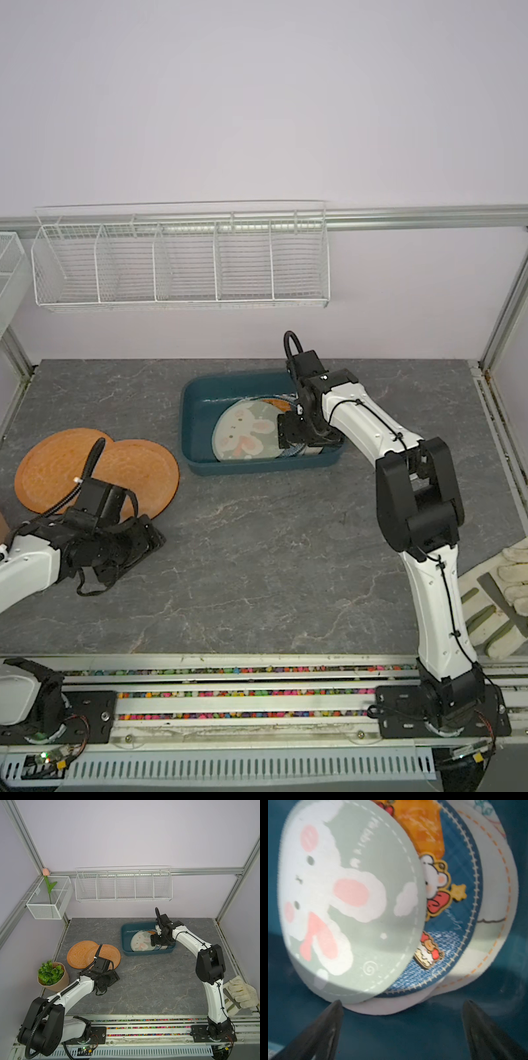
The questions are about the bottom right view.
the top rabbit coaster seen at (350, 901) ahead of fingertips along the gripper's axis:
6.3 cm
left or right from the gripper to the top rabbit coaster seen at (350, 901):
left
